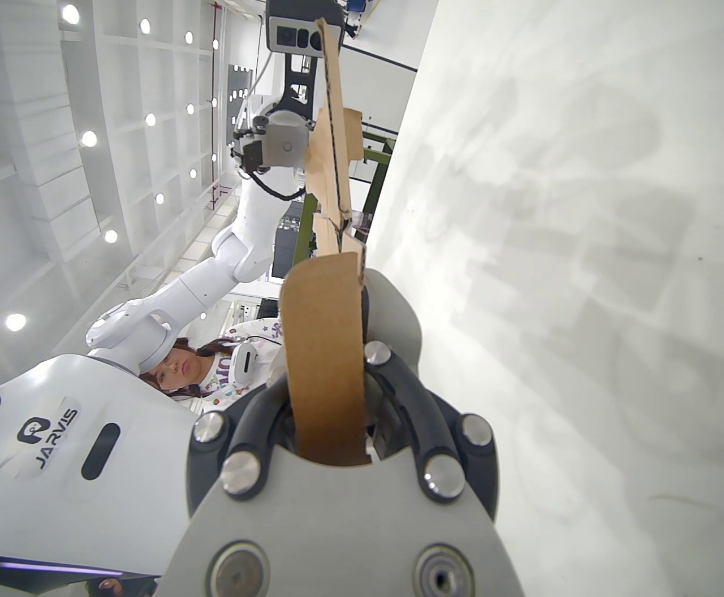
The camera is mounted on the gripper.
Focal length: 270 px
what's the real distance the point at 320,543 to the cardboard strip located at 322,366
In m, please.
roughly 0.039 metres
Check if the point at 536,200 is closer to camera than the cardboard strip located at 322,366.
no
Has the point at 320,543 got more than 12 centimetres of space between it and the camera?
no
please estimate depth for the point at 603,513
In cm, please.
Approximately 13.6 centimetres.
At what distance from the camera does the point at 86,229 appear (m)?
The camera is 3.984 metres from the point at 86,229.
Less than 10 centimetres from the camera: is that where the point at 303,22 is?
no
